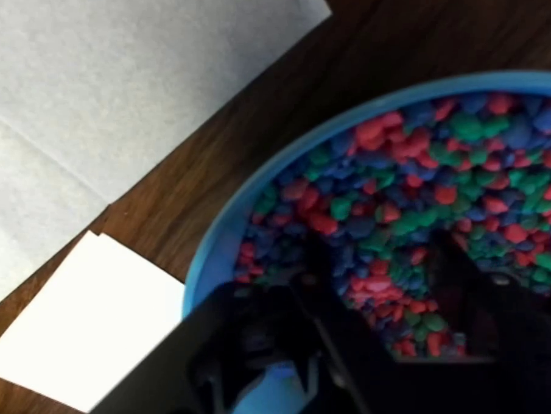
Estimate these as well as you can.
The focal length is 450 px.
The surface at 61,397 and the surface at 320,164 differ in depth, and the closer of them is the surface at 320,164.
Measured from the camera, the surface at 47,287 is 21.8 cm away.
Looking at the surface at 469,353 and the surface at 63,205, the camera sits closer to the surface at 469,353.
